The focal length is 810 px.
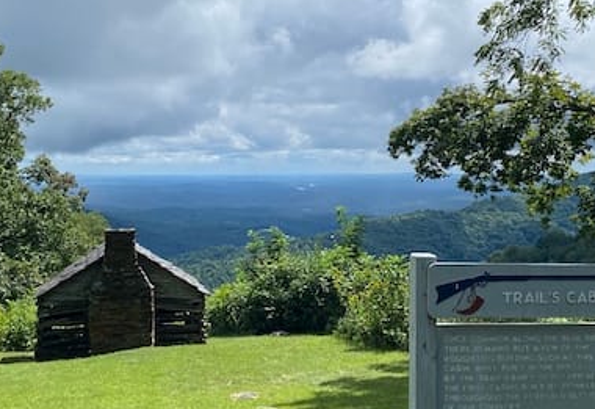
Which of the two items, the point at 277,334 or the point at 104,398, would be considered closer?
the point at 104,398

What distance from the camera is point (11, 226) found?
50.8m

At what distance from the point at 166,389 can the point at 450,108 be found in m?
9.17

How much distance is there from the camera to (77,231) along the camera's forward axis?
57.1m

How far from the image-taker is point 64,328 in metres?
26.8

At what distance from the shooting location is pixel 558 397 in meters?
6.04

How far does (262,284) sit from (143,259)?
5.52 meters

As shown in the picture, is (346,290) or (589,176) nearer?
(589,176)

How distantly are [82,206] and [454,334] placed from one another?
6560 cm

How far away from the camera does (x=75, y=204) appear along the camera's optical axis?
210 ft

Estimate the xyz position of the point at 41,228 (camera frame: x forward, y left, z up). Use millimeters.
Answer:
(51549, 16437, -1495)

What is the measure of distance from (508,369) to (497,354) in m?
0.13

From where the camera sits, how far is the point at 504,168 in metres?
19.3

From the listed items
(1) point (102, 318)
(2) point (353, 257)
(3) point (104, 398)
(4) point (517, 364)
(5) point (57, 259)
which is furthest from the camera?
(5) point (57, 259)

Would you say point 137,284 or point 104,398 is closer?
point 104,398

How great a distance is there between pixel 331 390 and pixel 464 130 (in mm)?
6709

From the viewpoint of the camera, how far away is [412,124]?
19698 mm

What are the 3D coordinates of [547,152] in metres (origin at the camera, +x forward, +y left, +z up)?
(18.99, -5.75, 1.20)

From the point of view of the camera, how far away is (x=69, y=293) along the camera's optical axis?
26.9m

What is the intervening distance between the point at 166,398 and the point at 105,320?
1115cm

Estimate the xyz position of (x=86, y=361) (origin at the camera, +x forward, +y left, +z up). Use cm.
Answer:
(2396, 624, -462)

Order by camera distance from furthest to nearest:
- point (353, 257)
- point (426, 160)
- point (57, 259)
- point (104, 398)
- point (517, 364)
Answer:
point (57, 259) > point (353, 257) > point (426, 160) > point (104, 398) > point (517, 364)

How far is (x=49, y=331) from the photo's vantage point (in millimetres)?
26743
